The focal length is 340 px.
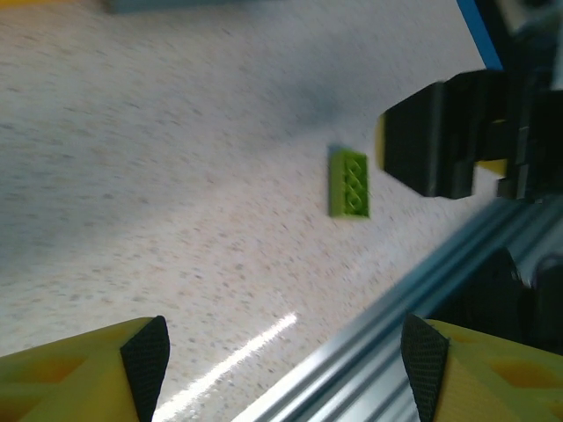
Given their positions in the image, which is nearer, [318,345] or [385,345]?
[318,345]

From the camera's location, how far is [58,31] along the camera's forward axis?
24.4cm

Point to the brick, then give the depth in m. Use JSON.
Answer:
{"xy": [349, 183], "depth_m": 0.324}

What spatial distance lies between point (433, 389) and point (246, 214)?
224mm

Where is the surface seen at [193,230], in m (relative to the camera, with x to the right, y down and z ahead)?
(-0.068, 0.016, 0.265)

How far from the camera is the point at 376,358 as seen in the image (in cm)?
32.4

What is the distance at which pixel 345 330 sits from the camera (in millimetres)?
313

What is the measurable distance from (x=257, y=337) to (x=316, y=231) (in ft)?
0.347

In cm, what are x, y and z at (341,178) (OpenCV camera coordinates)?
(5.6, -3.0, 31.8)

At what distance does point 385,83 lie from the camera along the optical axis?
39.6 centimetres

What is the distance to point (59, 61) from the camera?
0.790 ft

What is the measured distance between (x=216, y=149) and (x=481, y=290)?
325 mm

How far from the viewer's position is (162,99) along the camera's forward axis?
27.1cm

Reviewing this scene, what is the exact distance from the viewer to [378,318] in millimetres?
335

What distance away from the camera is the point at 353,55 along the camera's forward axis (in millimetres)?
379

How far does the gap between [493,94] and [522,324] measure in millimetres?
263

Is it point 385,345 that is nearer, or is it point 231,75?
point 231,75

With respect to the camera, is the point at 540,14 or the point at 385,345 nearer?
the point at 540,14
